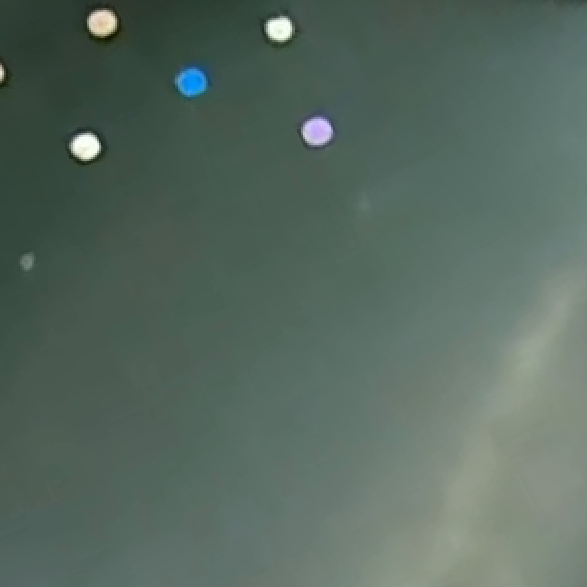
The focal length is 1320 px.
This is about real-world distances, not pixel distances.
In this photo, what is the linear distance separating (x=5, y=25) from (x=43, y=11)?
0.038ft

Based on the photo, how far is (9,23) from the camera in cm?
38.4

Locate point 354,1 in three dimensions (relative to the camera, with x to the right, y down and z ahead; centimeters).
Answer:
(1.8, -8.5, 38.2)

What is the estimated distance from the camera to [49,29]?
1.254ft

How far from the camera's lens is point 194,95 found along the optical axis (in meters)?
0.371

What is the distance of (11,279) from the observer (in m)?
0.351

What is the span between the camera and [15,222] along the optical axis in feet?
1.171

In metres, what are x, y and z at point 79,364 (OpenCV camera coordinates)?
(-0.055, 0.018, 0.348)

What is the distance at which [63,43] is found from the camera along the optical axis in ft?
1.249

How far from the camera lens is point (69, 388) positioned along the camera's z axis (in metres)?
0.345

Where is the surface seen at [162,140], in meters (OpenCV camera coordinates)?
(-0.036, -0.043, 0.368)

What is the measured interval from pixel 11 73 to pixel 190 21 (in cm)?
5.3

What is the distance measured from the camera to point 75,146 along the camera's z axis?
364mm

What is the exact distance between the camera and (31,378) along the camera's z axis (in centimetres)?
34.3
